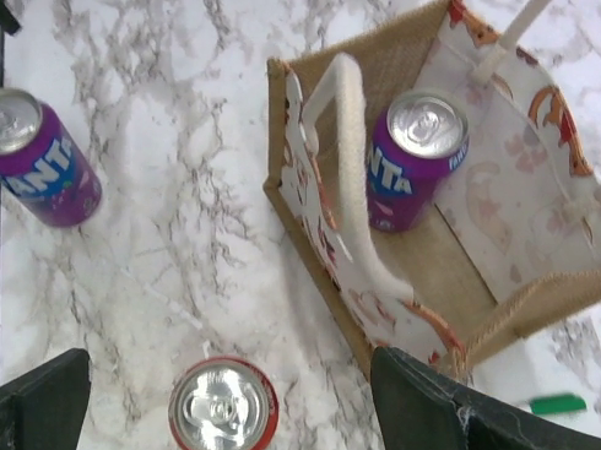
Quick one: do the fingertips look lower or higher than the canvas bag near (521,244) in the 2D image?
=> In the 2D image, the fingertips appear lower than the canvas bag near (521,244).
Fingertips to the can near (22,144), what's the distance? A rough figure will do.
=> The can near (22,144) is 26 centimetres away.
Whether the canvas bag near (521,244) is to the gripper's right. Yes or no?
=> yes
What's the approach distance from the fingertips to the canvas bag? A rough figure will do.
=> Looks like 16 centimetres.
